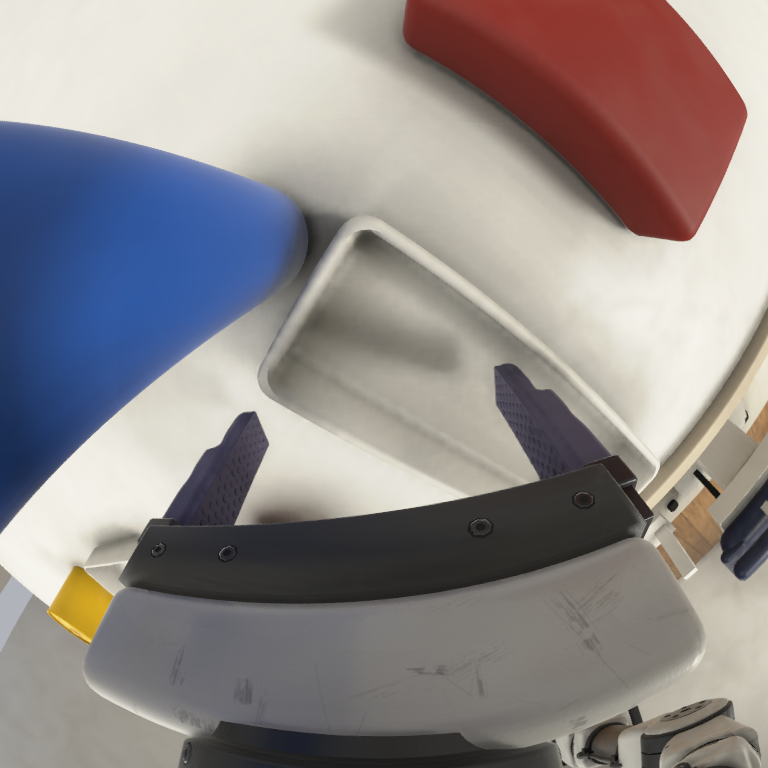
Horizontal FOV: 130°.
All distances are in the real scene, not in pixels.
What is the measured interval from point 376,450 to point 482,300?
0.074 meters

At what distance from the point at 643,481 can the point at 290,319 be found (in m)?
0.215

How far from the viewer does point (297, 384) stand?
143mm

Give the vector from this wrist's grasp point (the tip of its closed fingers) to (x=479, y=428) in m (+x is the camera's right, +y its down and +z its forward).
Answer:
(0.058, 0.014, 0.032)

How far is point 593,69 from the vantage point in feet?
0.225

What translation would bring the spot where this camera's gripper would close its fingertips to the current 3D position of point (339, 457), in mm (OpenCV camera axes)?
(-22, 33, 45)

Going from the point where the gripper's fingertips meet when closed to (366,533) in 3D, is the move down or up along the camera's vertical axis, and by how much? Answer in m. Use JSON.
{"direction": "down", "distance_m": 0.017}

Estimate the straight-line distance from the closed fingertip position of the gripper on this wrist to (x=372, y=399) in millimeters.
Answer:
21

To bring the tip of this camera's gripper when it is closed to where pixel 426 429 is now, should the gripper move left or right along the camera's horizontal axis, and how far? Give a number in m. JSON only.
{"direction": "right", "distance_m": 0.027}

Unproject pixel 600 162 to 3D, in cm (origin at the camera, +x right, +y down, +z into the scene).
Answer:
(9.1, -9.3, 10.1)

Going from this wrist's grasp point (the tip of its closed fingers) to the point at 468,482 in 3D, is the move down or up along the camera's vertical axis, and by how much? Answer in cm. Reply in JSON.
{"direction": "down", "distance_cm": 3.9}

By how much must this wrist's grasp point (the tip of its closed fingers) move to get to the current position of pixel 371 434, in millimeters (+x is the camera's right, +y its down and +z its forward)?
(-1, 11, -6)

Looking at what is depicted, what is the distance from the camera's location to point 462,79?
0.111m

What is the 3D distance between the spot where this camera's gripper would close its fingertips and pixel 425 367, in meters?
0.035

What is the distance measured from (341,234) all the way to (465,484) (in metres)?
0.126

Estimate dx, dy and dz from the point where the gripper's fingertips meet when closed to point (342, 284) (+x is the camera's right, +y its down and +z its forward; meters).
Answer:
(-0.015, -0.056, -0.002)

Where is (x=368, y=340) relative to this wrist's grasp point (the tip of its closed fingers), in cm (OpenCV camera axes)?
(-0.3, -3.2, 0.9)

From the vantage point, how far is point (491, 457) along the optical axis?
193mm

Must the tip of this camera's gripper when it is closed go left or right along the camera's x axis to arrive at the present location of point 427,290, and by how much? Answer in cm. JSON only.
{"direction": "right", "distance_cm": 2.4}

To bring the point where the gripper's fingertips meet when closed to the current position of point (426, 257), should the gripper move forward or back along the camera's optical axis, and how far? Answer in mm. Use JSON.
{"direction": "back", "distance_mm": 45}
